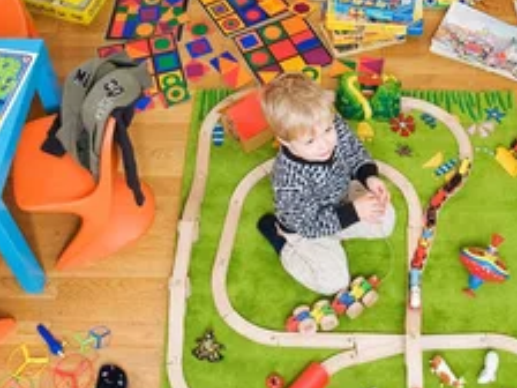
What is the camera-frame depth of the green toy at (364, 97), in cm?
343.0
